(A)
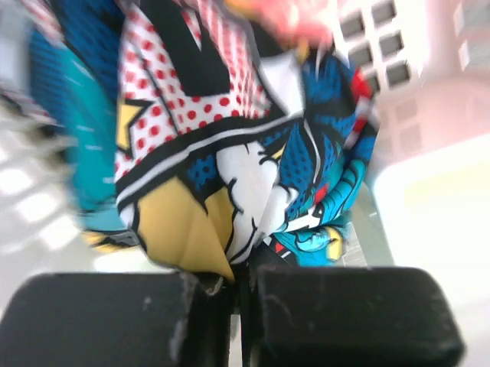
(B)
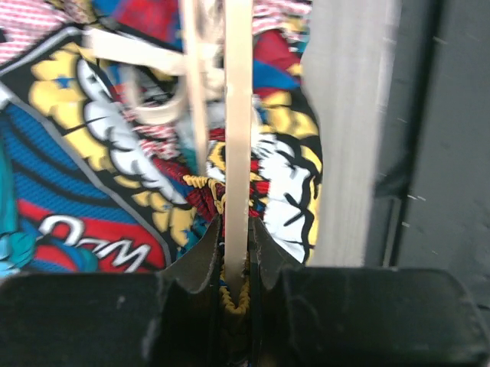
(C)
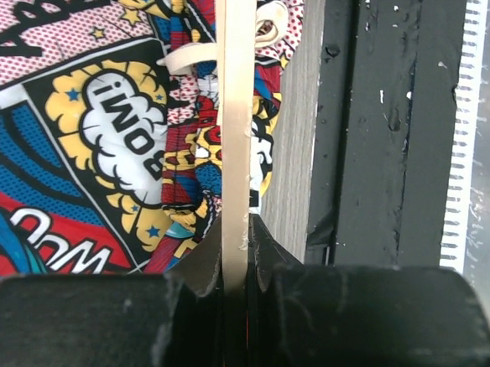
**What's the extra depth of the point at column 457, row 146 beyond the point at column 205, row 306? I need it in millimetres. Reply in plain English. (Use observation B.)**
Something like 149 mm.

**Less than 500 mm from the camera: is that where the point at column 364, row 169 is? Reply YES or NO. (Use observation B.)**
YES

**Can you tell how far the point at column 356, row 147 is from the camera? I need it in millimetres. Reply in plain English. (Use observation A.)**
The point at column 356, row 147 sits about 161 mm away.

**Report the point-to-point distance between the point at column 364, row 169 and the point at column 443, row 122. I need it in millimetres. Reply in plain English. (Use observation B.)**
roughly 62 mm

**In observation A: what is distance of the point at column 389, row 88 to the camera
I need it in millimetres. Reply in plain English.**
227 mm, roughly.

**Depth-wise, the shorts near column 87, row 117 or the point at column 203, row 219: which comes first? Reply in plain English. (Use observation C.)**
Looks like the point at column 203, row 219.

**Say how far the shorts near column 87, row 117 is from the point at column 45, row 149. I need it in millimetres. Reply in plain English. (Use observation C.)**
Looks like 42 mm.

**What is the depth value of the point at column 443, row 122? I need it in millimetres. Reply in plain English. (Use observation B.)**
The camera is 207 mm from the point at column 443, row 122.

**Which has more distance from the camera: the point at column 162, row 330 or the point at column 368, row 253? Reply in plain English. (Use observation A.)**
That would be the point at column 368, row 253.

